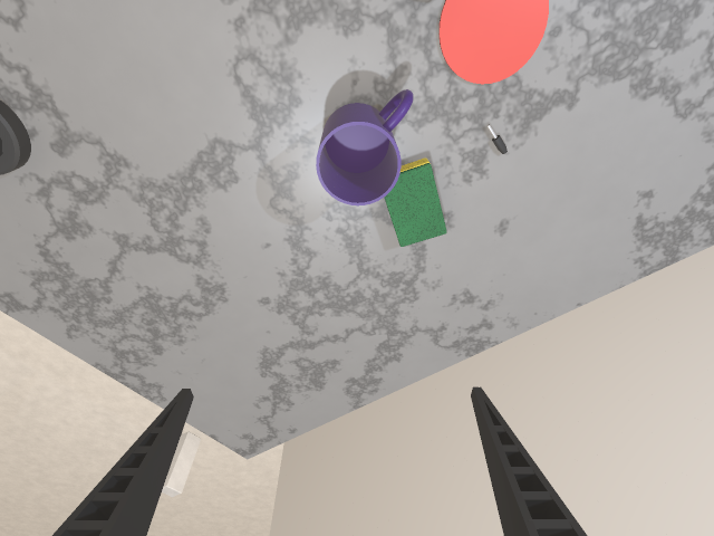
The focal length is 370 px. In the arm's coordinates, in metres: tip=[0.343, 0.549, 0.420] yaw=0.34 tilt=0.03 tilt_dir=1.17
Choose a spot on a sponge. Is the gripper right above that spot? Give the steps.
Sponge: at (415, 204)
Going straight down, the gripper lands at: (344, 137)
Error right in the image: about 0.081 m
Error up in the image: about -0.073 m
Image right, in the arm's axes = (cos(yaw), sin(yaw)) = (cos(0.34), sin(0.34)) = (0.943, 0.333)
Image up, in the arm's axes = (-sin(yaw), cos(yaw)) = (-0.333, 0.943)
Move = error right * image right + error up * image up = 0.081 * (0.943, 0.333) + (-0.073) * (-0.333, 0.943) = (0.101, -0.042) m
Goal = tip + move = (0.343, 0.549) + (0.101, -0.042) = (0.444, 0.507) m
Length of the move = sqrt(0.101^2 + (-0.042)^2) = 0.109 m
Lined up (within 0.02 m)? 0.109 >= 0.02, so no
